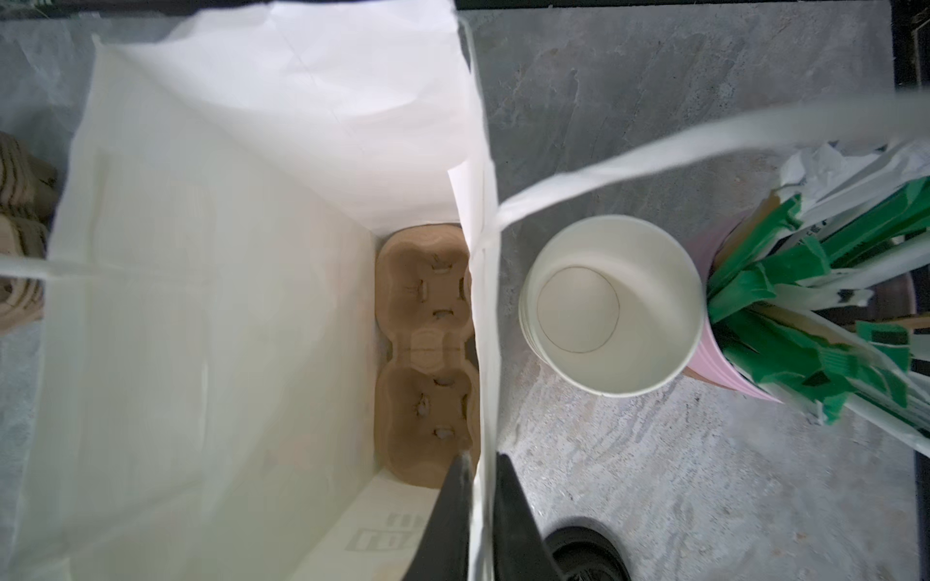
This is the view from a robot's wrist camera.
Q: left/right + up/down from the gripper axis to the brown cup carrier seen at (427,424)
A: Left by 46 mm, down by 170 mm.
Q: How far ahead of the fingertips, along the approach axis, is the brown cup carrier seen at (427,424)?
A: 167 mm.
